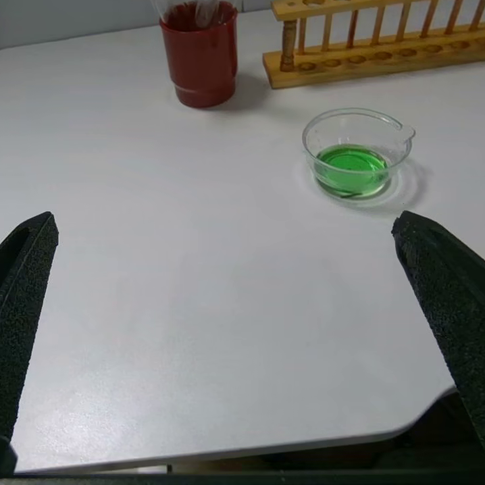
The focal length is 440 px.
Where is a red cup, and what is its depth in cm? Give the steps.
Pixel: (200, 50)
Endpoints: (167, 55), (236, 54)
Apparent size = √((236 - 167)² + (55 - 54)²) = 69 px
True size ≈ 7.5 cm
Distance = focal length · true size / apparent size = 440 · 7.5 / 69 = 47.8 cm
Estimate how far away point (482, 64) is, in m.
0.475
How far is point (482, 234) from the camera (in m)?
0.336
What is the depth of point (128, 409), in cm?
28.3
